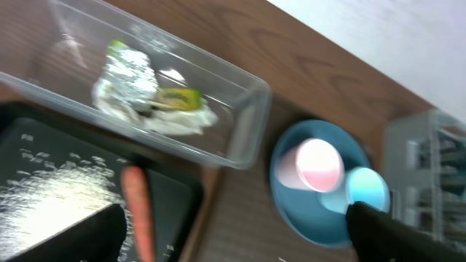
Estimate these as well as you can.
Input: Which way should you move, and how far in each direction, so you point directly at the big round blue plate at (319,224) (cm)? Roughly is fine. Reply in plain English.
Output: The alignment correction needed for the big round blue plate in the gripper's frame is 14cm right and 25cm down.
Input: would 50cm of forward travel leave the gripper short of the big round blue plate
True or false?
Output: false
